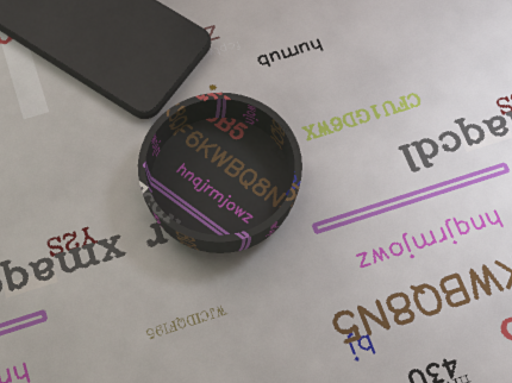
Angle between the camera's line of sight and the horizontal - 67°
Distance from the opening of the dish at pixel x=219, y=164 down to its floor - 0.022 m
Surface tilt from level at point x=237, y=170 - 0°
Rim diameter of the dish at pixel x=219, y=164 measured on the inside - 0.090 m
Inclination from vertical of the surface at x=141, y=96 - 90°
